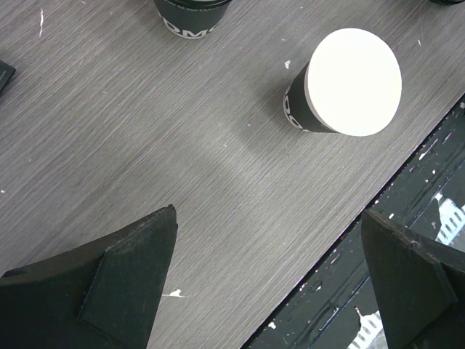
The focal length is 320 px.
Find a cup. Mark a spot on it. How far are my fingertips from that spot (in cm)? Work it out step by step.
Where the fingertips would meet: at (267, 214), depth: about 14.9 cm
Cup: at (342, 96), depth: about 25.6 cm
Ahead = object depth - fingertip depth = 25.6 - 14.9 = 10.7 cm
Right of the fingertips: about 5.9 cm
Down from the fingertips: about -8.3 cm
Distance = sqrt(ahead^2 + right^2 + down^2) = sqrt(10.7^2 + 5.9^2 + (-8.3)^2) = 14.8 cm
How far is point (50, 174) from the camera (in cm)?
29.6
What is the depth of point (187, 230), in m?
0.334
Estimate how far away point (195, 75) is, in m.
0.328
